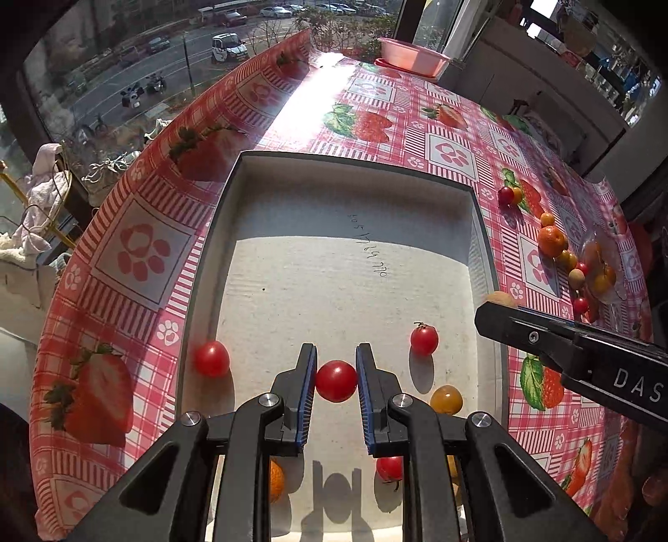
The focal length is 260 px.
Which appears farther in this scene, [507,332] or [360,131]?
[360,131]

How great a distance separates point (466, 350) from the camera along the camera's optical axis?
7.10 inches

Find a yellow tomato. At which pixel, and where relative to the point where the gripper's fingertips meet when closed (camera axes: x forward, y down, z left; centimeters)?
[447,400], offset (1.5, 4.0, -7.2)

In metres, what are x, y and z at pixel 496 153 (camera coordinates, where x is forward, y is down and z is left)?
(0.307, -0.205, -0.249)

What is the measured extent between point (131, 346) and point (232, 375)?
0.086 meters

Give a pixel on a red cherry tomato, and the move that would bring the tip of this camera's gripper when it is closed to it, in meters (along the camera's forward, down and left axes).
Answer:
[336, 381], offset (-0.022, 0.008, 0.000)

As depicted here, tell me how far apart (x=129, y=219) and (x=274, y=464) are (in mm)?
201

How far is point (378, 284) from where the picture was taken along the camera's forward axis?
7.39 inches

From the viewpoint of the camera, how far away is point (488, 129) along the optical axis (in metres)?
0.335

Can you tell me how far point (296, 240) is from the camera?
0.192 metres

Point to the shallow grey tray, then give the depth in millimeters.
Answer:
[355,159], 190 millimeters

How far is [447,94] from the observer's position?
1.190 ft

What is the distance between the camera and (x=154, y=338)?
0.496 feet

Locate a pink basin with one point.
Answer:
(413, 56)

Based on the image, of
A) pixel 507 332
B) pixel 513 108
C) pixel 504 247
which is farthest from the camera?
pixel 513 108

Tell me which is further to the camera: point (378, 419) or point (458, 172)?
point (458, 172)

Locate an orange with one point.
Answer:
[277,480]

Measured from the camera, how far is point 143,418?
5.05 inches

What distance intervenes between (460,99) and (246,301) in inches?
20.41

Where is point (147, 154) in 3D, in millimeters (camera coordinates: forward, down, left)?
(141, -101, 147)

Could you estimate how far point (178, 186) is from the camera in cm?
18.3

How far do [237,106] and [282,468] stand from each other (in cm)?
34.5
